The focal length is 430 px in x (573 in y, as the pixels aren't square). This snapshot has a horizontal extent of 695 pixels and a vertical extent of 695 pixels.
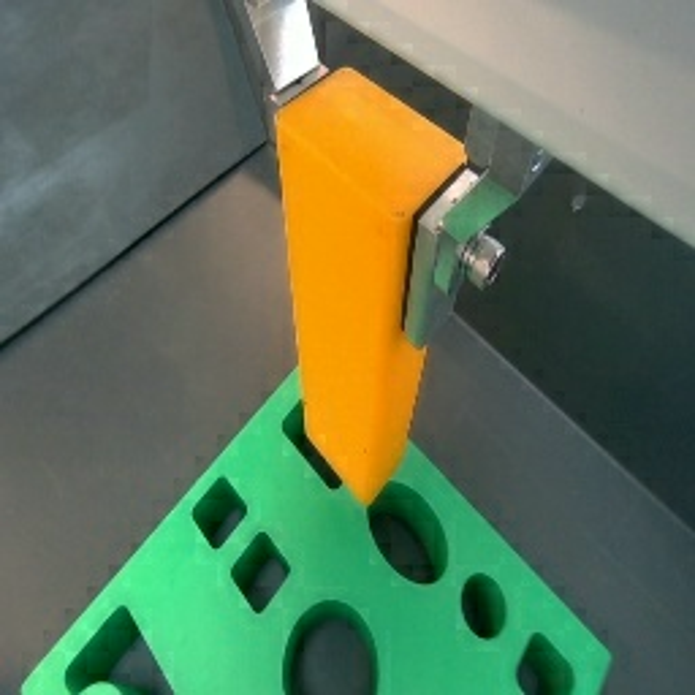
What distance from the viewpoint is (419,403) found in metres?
0.35

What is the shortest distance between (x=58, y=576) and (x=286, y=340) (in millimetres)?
212

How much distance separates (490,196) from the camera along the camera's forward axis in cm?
10.2

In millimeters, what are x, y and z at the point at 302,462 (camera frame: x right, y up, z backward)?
(-24, -57, -279)

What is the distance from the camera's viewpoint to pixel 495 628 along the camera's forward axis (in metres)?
0.25

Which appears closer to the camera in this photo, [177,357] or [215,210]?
[177,357]

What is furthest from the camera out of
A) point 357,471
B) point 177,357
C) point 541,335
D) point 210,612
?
point 177,357

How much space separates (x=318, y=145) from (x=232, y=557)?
0.20 m

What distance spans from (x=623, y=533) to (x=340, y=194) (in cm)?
31.4

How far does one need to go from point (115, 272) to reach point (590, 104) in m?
0.43

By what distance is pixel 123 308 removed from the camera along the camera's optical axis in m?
0.39

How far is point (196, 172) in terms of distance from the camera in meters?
0.45

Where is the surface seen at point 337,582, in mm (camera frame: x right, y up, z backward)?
(-1, -103, -247)

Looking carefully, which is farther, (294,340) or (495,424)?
(294,340)

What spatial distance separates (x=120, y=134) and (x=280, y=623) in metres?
0.37

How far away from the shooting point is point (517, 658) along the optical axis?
0.23 m

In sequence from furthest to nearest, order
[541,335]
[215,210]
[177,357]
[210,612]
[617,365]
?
1. [215,210]
2. [177,357]
3. [541,335]
4. [617,365]
5. [210,612]

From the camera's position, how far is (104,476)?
0.32 metres

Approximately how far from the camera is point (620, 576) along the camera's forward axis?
0.970 ft

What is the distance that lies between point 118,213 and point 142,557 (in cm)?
27.1

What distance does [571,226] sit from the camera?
295 mm

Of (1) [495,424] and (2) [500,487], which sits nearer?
(2) [500,487]

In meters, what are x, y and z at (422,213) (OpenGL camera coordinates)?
(0.021, 0.026, -0.107)
